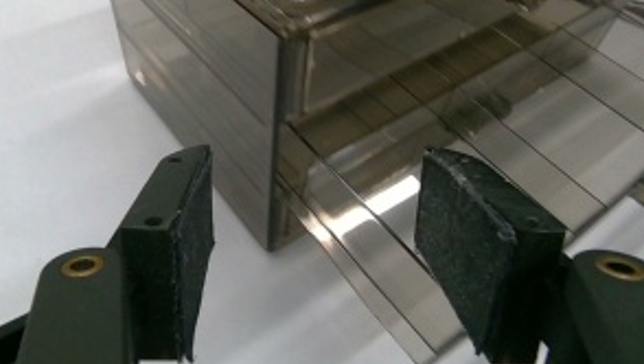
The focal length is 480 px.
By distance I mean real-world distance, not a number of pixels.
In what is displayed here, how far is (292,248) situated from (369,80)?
0.261 feet

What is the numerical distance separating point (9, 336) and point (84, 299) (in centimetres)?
1.5

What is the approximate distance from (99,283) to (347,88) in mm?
103

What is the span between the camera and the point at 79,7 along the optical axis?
28.7 centimetres

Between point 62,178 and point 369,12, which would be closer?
point 369,12

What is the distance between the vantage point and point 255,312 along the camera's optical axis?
0.179 metres

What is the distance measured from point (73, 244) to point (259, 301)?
8.0 cm

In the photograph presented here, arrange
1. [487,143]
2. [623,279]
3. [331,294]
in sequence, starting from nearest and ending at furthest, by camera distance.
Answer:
[623,279]
[331,294]
[487,143]

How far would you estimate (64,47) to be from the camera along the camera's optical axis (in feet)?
0.856

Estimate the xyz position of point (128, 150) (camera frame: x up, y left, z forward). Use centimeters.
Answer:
(1.5, 9.3, 21.9)

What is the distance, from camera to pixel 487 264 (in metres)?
0.080

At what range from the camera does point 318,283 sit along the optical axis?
0.624 ft

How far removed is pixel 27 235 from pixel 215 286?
0.082 metres

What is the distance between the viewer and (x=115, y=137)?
0.732 feet

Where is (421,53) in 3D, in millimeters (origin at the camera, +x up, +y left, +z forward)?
(44, -33, 166)

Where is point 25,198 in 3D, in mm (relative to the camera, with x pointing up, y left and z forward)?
(-7, 130, 195)

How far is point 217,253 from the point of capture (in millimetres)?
191

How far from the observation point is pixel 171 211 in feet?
0.245

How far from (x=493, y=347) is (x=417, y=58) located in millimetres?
109

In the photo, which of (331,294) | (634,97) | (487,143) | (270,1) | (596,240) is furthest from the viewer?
(634,97)

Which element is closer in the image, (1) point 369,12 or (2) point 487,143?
(1) point 369,12

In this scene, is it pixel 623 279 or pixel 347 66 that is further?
pixel 347 66

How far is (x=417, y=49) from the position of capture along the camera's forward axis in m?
0.161
